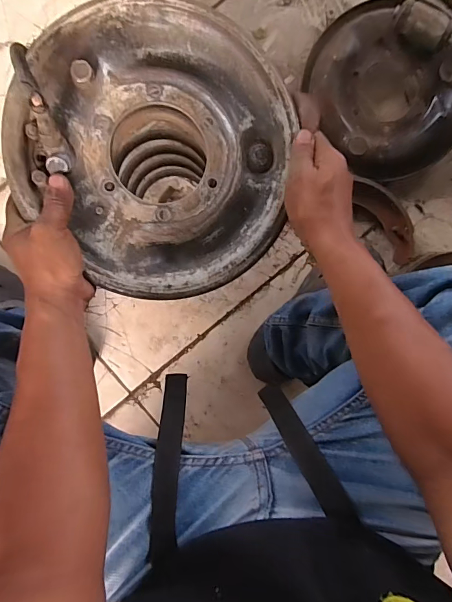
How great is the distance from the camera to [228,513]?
37.3cm

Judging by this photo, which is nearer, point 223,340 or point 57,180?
point 57,180

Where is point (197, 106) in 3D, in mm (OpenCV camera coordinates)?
(-27, -187, 404)

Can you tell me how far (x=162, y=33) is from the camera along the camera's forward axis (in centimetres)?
39.7

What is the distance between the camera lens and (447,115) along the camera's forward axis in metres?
0.657

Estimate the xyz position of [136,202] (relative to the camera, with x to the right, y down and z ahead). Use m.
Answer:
(-0.087, -0.096, 0.408)

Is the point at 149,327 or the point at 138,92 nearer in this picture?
the point at 138,92

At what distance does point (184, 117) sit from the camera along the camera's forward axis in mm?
408

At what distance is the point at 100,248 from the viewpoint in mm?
407

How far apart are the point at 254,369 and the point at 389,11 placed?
0.601 metres

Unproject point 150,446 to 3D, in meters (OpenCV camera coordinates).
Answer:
(-0.073, 0.143, 0.398)

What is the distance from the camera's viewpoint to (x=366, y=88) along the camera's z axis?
689mm

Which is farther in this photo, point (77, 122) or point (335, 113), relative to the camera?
point (335, 113)

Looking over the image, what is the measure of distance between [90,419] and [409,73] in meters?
0.709

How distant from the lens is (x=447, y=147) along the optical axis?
66.8cm

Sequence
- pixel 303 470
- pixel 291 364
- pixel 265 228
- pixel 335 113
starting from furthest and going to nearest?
pixel 335 113, pixel 291 364, pixel 265 228, pixel 303 470

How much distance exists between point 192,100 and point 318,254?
0.637 ft

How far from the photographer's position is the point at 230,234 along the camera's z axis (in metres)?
0.435

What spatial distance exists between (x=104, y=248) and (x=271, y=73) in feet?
0.760

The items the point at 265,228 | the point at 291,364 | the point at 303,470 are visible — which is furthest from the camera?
the point at 291,364

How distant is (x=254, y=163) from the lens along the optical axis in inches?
16.80

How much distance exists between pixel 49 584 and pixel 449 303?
38.0 cm
